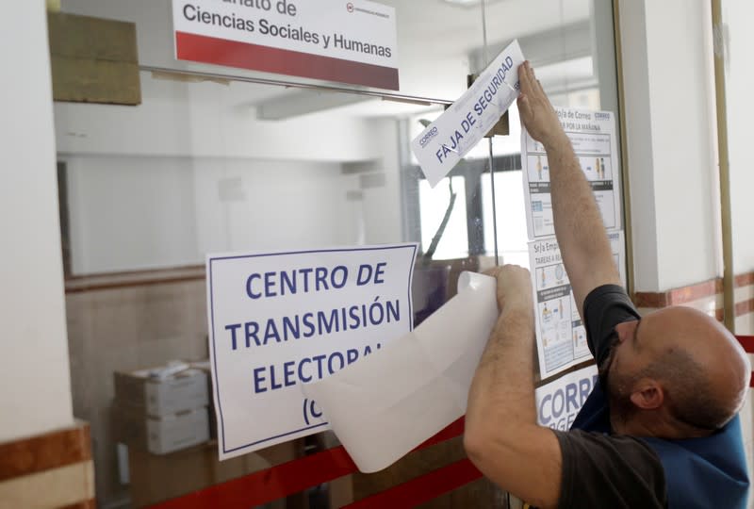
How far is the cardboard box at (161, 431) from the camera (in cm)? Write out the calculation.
Endpoints: (115, 435), (209, 429)
Actual size ≈ 18.1 cm
Apparent size = √((209 - 115)² + (435 - 429)²) = 94 px
Focal length ≈ 680 px
Distance = focal length · actual size / apparent size = 680 · 18.1 / 94 = 130.9 cm
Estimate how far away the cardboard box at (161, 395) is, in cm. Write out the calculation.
Endpoints: (114, 395), (209, 391)
Actual size ≈ 18.2 cm
Apparent size = √((209 - 114)² + (395 - 391)²) = 95 px
Distance = focal length · actual size / apparent size = 680 · 18.2 / 95 = 130.3 cm
